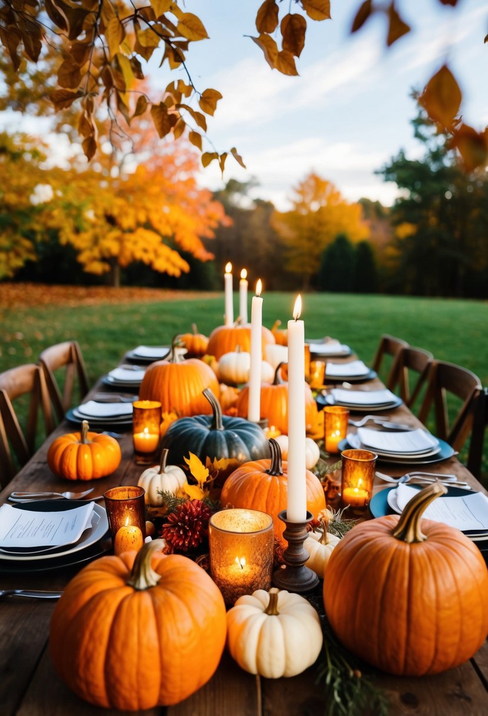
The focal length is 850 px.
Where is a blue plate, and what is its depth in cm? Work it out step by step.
Pixel: (411, 461)
Edge pixels: (339, 451), (452, 455)
Size in the image = √((452 − 339)² + (455 − 451)²) = 113 px
Real size ≈ 24.6 cm
Depth = focal length × real size / size in the image = 850 × 24.6 / 113 = 185.0 cm
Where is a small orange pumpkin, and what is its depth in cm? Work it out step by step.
Pixel: (138, 630)
Edge pixels: (52, 660), (222, 600)
Size in the image = √((222 − 52)² + (660 − 600)²) = 180 px
Real size ≈ 22.5 cm
Depth = focal length × real size / size in the image = 850 × 22.5 / 180 = 106.2 cm
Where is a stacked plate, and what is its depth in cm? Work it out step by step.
Pixel: (401, 444)
Edge pixels: (346, 439), (452, 451)
Size in the image = √((452 − 346)² + (451 − 439)²) = 107 px
Real size ≈ 23.7 cm
Depth = focal length × real size / size in the image = 850 × 23.7 / 107 = 188.3 cm
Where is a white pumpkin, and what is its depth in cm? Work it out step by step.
Pixel: (273, 633)
Edge pixels: (226, 622), (321, 645)
Size in the image = √((321 − 226)² + (645 − 622)²) = 98 px
Real size ≈ 12.7 cm
Depth = focal length × real size / size in the image = 850 × 12.7 / 98 = 110.2 cm
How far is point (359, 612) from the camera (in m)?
1.11
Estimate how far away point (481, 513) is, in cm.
147.9
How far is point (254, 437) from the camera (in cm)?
161.8
